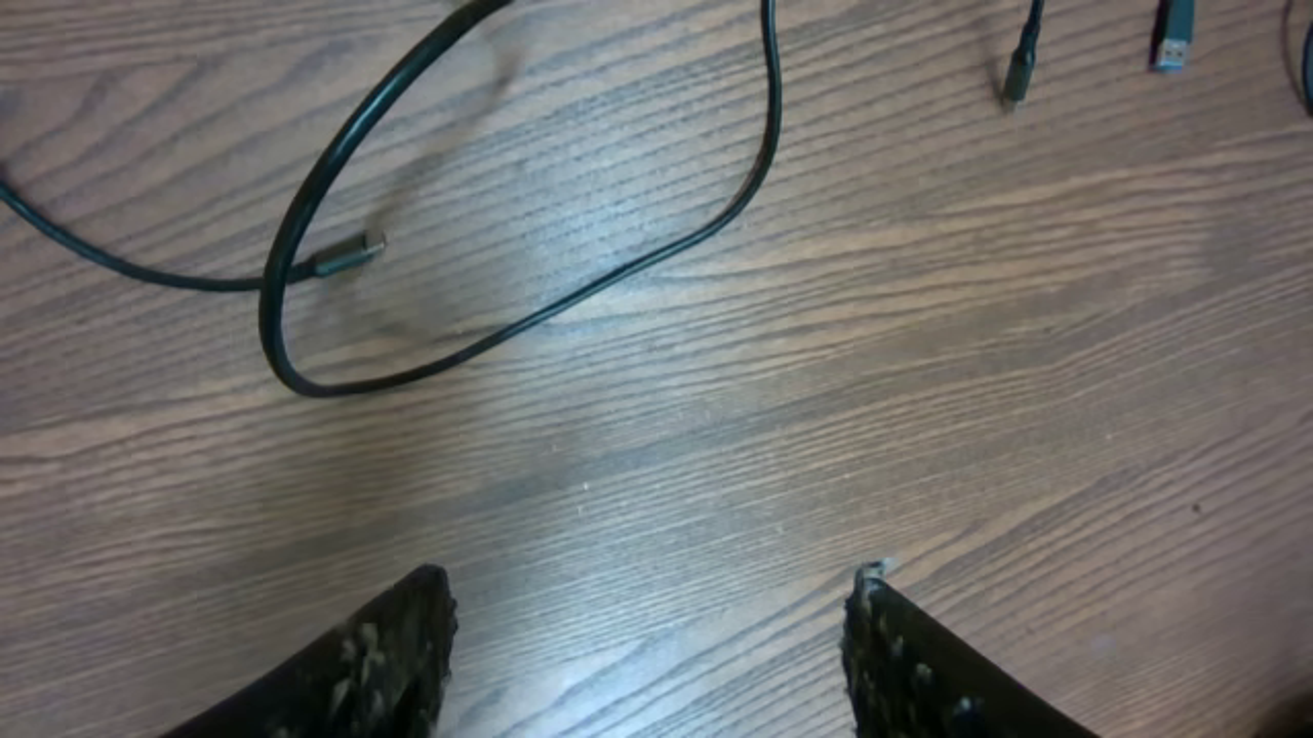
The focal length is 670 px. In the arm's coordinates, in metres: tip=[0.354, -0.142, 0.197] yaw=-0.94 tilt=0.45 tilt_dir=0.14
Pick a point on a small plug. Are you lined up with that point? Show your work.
Small plug: at (353, 253)
Where the gripper would land: (552, 416)
Error right in the picture ≈ -0.079 m
Error up in the picture ≈ 0.068 m
Picture right, in the arm's axes = (cos(yaw), sin(yaw)) = (cos(-0.94), sin(-0.94)) = (0.590, -0.808)
Picture up, in the arm's axes = (-sin(yaw), cos(yaw)) = (0.808, 0.590)
Move = error right · picture right + error up · picture up = -0.079 · (0.590, -0.808) + 0.068 · (0.808, 0.590) = (0.008, 0.104) m
New position = tip + move = (0.354, -0.142) + (0.008, 0.104) = (0.362, -0.038) m
Length of the move = √(0.008² + 0.104²) = 0.104 m
Lined up (within 0.02 m)? 0.104 ≥ 0.02, so no
